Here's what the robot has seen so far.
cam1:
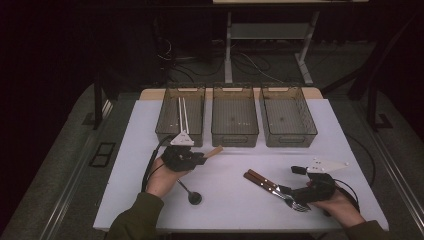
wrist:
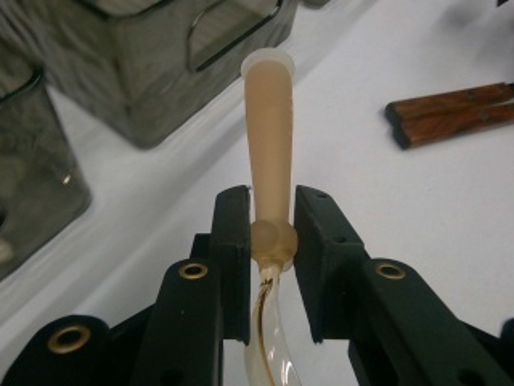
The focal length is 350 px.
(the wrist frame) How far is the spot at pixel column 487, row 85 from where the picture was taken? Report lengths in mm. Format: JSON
{"result_mm": 242}
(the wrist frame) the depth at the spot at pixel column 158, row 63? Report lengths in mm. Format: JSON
{"result_mm": 149}
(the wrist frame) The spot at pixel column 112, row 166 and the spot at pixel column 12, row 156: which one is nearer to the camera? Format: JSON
{"result": "spot at pixel column 12, row 156"}
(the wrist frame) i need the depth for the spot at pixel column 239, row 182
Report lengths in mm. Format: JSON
{"result_mm": 185}
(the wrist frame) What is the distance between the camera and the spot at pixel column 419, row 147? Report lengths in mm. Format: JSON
{"result_mm": 217}
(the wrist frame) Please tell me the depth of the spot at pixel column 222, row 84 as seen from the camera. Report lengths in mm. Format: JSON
{"result_mm": 209}
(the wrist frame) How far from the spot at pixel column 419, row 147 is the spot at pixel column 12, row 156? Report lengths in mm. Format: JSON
{"result_mm": 210}
